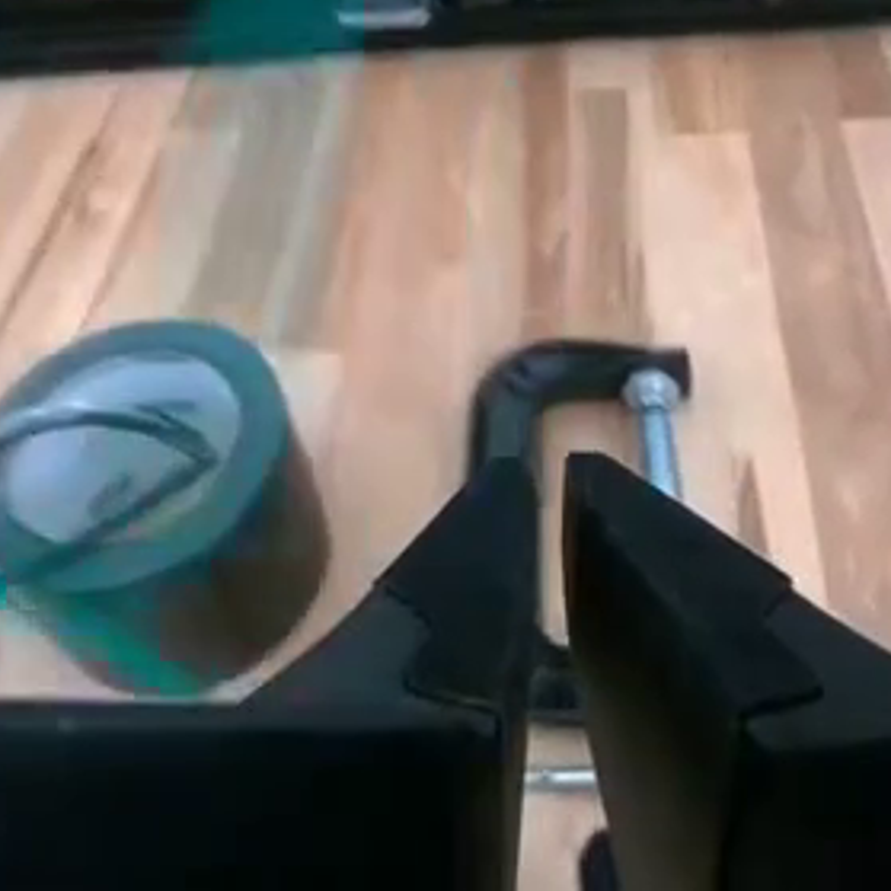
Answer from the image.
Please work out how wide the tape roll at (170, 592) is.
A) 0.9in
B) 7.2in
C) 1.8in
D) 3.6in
D) 3.6in

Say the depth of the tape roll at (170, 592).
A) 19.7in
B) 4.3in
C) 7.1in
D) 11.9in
D) 11.9in

